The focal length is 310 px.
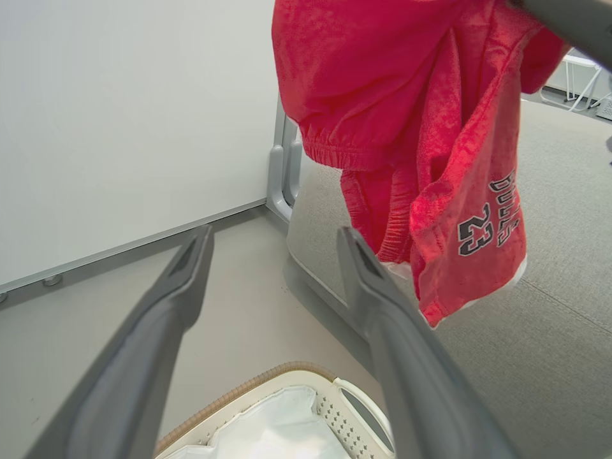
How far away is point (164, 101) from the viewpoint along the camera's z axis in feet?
1.94

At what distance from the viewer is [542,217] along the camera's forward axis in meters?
0.45

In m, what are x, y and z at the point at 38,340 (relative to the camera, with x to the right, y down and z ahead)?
(-0.542, 0.226, 0.549)

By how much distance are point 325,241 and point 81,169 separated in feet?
1.58

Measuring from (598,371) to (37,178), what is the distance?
0.85m

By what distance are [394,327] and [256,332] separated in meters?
0.62

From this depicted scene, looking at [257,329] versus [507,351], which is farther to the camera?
[257,329]

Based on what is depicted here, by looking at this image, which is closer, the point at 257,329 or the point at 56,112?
the point at 56,112

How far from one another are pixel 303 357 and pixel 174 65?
2.068ft

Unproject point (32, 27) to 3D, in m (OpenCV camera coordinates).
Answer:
(-0.397, -0.299, 0.402)

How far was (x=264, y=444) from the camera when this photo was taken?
447mm

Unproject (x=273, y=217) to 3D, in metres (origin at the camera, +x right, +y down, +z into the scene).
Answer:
(-0.106, -0.038, 1.008)

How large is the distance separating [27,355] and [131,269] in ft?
0.92

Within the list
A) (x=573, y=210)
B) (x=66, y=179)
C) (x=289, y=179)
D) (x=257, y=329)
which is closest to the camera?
(x=573, y=210)

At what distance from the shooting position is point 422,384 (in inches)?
2.87

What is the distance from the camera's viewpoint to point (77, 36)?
445 millimetres

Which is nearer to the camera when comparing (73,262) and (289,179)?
(73,262)

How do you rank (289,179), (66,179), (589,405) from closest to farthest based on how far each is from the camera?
(589,405) → (66,179) → (289,179)

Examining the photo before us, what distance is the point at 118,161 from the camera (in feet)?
1.92

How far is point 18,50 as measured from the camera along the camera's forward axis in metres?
0.40

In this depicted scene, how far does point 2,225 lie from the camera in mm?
491

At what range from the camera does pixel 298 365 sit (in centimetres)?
45.2

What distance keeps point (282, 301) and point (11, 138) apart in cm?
61.2
